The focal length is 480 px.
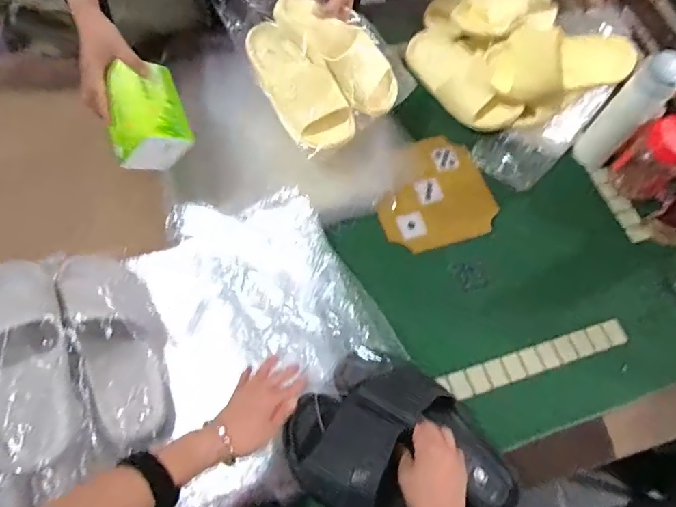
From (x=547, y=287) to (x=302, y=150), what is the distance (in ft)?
1.526

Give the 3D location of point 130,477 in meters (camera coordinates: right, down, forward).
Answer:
(-0.185, 0.200, 0.424)

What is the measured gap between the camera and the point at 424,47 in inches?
38.59

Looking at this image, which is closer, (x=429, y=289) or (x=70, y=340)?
(x=70, y=340)

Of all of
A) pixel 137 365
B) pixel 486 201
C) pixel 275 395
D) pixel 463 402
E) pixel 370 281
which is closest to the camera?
pixel 275 395

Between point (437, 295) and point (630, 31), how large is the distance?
0.773 meters

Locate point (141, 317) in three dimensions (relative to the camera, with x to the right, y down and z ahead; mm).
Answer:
(-277, 90, 670)

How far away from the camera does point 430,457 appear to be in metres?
0.547

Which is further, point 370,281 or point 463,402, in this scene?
point 370,281

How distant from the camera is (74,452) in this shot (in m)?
0.569

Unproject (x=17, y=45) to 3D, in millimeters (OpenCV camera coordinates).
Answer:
(-643, -418, 953)

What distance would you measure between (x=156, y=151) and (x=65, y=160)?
1.717 ft

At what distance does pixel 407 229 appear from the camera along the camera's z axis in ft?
2.721

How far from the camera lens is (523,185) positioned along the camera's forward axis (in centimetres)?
88.0

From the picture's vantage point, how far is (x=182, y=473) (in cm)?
45.6

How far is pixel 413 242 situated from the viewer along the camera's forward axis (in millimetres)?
826

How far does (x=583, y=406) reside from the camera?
2.404 ft

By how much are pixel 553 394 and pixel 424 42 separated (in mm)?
710

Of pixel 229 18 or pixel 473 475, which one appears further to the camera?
pixel 229 18

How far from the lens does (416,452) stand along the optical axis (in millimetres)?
548

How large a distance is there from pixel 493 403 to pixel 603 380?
0.184 meters

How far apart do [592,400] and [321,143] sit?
0.580 m

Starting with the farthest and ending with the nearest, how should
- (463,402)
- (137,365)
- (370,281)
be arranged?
(370,281), (463,402), (137,365)
